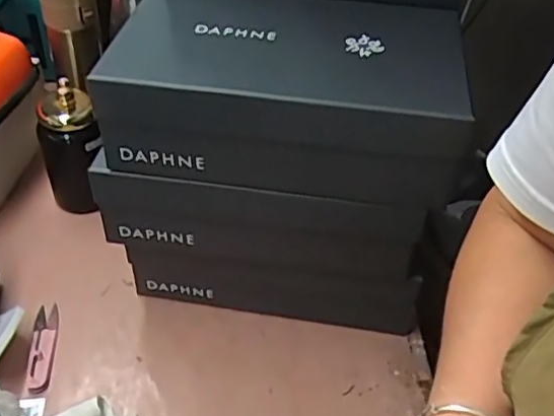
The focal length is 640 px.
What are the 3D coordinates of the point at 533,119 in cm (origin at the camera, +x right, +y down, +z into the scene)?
(13.6, -4.7, 33.2)

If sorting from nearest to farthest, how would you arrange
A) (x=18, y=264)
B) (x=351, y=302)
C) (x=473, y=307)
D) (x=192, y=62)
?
1. (x=473, y=307)
2. (x=192, y=62)
3. (x=351, y=302)
4. (x=18, y=264)

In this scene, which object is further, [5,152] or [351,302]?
[5,152]

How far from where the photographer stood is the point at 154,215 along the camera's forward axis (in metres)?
0.587

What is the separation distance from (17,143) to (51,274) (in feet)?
0.548

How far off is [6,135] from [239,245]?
314mm

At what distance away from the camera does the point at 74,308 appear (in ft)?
2.256

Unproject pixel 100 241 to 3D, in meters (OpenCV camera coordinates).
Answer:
(-0.207, 0.040, 0.759)

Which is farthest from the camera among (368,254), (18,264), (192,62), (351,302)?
(18,264)

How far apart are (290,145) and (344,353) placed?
10.27 inches

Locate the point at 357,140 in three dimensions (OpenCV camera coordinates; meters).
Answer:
(0.063, -0.053, 0.492)

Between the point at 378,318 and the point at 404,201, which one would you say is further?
the point at 378,318

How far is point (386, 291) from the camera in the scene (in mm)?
630

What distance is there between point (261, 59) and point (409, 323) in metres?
0.326

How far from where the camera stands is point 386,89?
50.2cm

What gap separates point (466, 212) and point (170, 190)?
0.840 ft

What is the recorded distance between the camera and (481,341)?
0.349 metres

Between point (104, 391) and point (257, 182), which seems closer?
point (257, 182)

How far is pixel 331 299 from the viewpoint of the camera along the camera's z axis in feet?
2.129

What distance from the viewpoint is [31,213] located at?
30.90 inches

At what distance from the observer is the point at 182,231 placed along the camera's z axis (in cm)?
59.9

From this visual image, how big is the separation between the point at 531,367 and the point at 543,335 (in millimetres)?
16

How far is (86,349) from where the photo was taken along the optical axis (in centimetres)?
65.0
